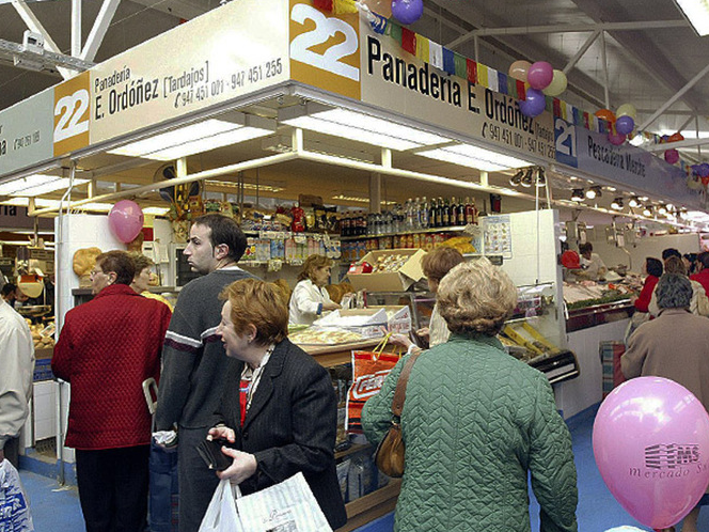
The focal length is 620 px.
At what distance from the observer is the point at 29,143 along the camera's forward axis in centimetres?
595

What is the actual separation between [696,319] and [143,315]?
3215 millimetres

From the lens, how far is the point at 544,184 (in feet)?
20.6

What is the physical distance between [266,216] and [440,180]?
8.43ft

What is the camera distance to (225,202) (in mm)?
6720

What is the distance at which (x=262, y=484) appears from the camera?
2.22 m

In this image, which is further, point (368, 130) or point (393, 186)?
point (393, 186)

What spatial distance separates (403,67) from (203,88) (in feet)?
4.34

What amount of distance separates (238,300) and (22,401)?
1832mm

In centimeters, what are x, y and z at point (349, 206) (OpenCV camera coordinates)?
(-7, -109, 1144)

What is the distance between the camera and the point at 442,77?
465 centimetres

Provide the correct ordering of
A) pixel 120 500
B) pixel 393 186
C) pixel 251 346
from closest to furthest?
pixel 251 346 < pixel 120 500 < pixel 393 186

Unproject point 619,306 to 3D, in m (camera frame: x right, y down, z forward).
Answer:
(3.42, 0.52, 7.65)

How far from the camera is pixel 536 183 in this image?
6.22 meters

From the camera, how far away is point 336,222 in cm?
790

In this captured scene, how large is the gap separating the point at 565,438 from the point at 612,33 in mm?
7394

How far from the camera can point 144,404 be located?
3.59 meters

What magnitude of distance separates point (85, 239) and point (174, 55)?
1.97m

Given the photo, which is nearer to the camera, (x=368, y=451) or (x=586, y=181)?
(x=368, y=451)

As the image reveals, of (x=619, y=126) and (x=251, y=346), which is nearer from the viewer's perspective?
(x=251, y=346)

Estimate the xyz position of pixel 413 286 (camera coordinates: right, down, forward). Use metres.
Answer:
(0.58, 0.20, 5.96)

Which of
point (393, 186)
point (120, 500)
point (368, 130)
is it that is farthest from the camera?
point (393, 186)

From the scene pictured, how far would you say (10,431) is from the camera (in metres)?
3.34
